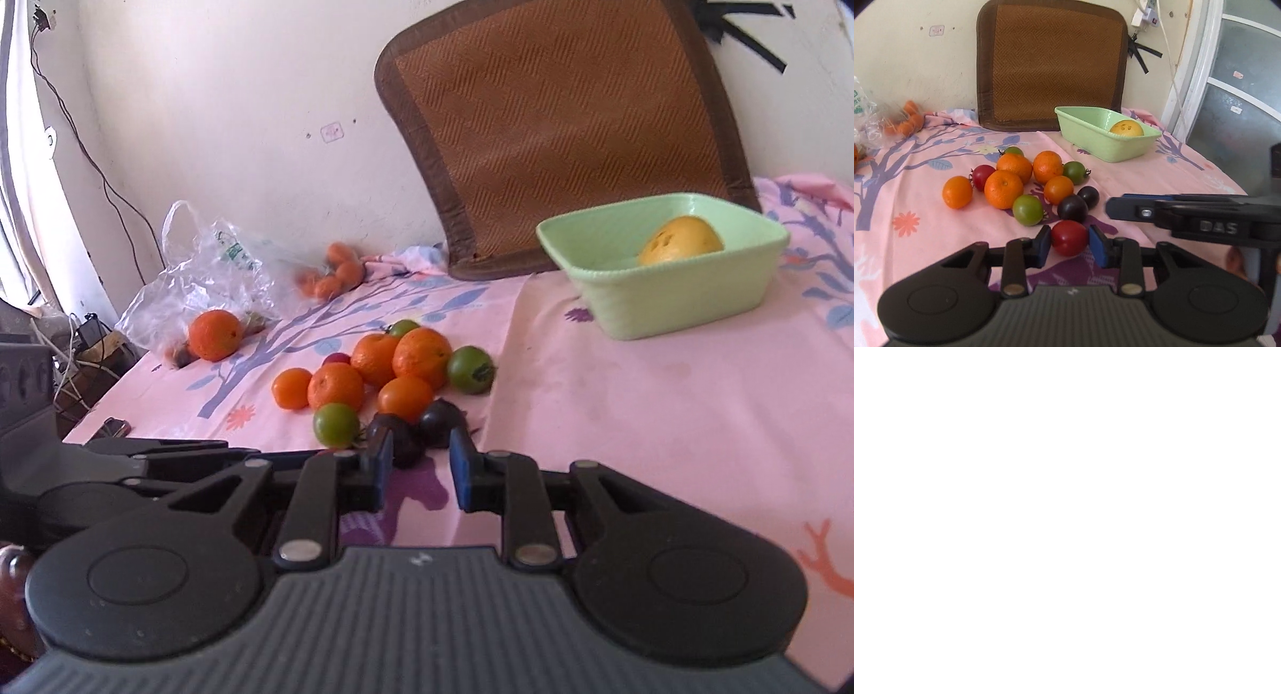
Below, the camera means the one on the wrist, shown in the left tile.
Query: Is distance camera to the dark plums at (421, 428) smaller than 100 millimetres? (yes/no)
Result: no
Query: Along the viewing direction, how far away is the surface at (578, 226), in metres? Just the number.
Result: 0.335
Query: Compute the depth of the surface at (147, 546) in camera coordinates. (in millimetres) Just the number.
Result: 49
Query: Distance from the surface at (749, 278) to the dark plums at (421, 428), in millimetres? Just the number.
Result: 225
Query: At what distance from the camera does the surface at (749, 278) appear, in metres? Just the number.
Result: 0.184
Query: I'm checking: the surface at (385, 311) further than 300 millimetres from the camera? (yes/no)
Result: yes
